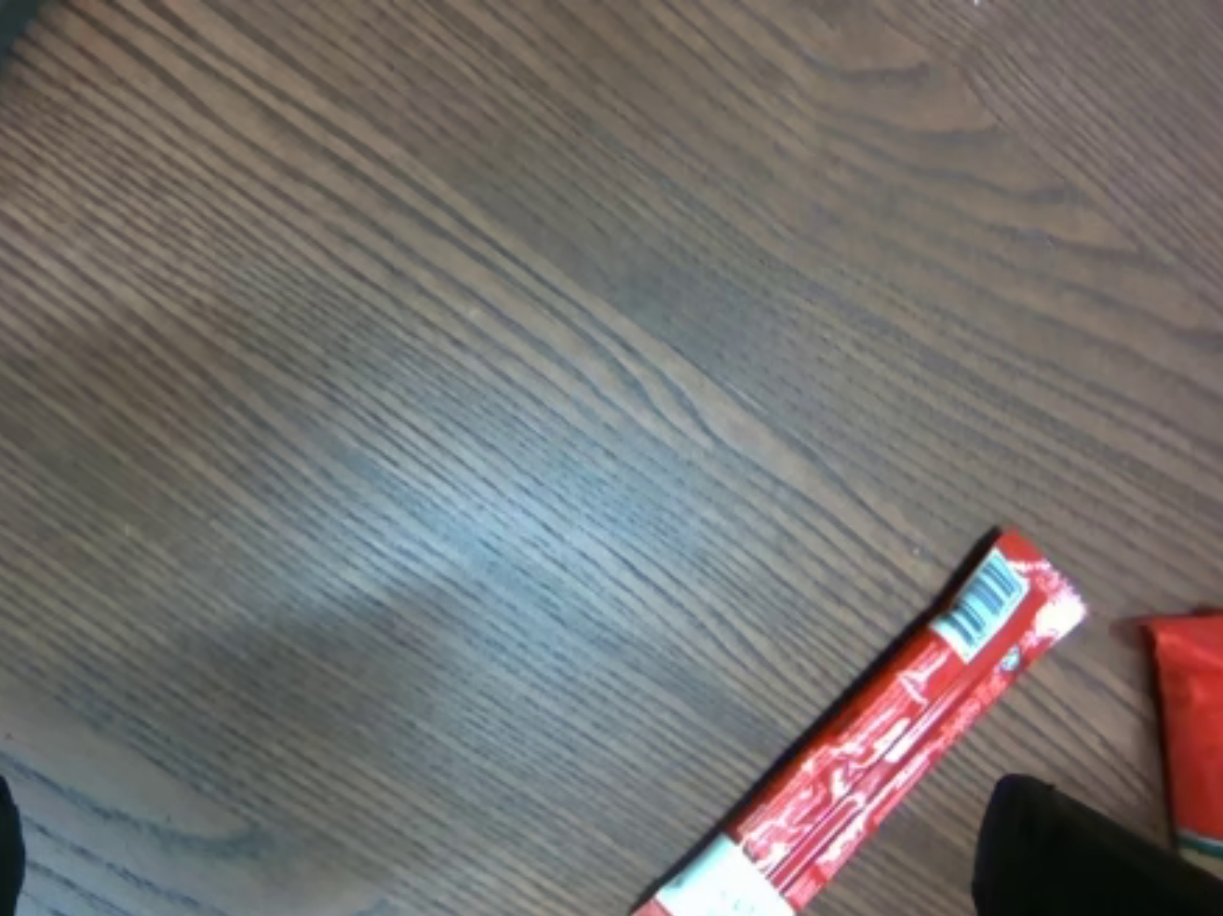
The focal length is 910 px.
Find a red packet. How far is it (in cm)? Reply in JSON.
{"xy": [721, 909], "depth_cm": 23.7}
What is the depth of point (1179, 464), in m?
0.28
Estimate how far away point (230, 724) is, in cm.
21.8
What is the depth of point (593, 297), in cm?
24.1
